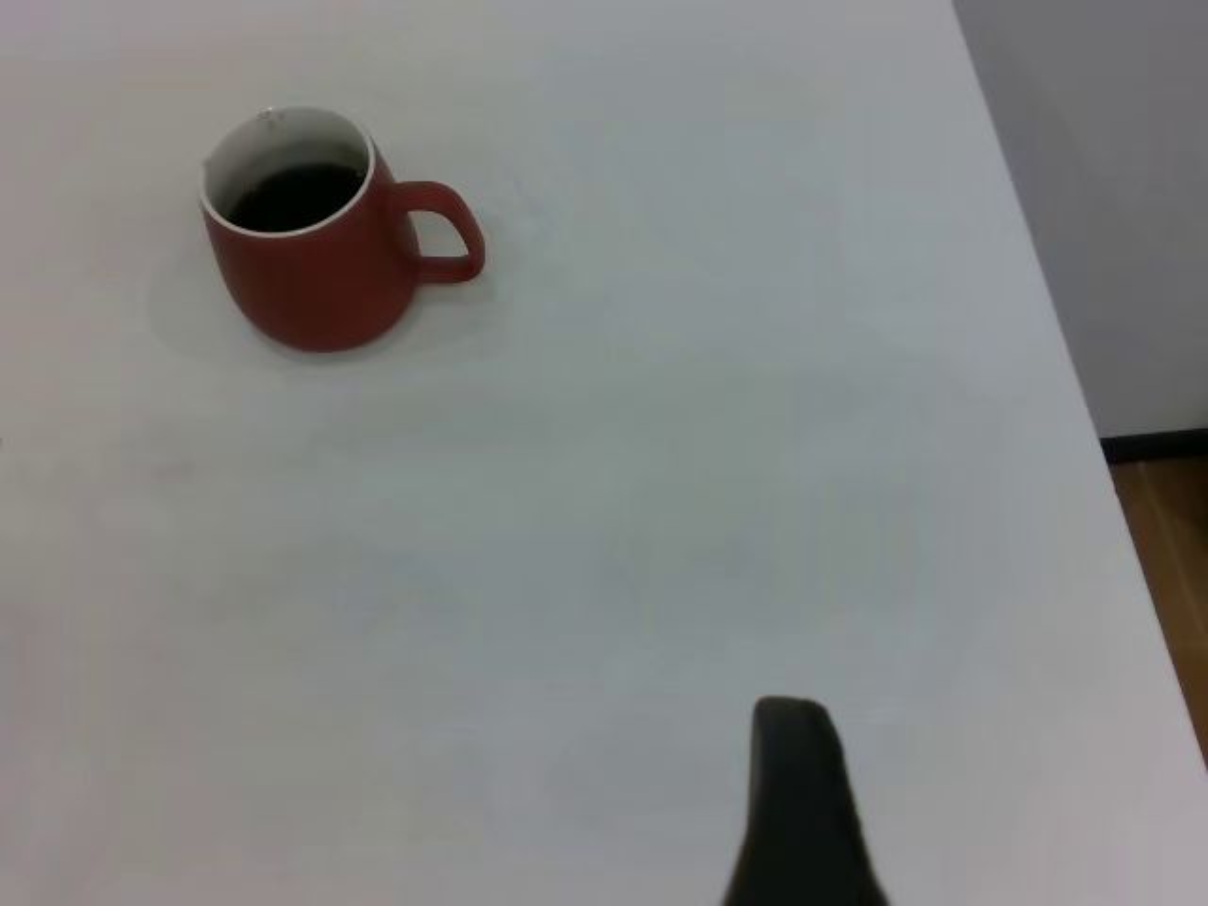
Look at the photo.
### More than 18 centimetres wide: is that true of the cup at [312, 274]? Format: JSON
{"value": false}

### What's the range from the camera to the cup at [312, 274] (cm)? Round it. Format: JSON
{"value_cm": 53}

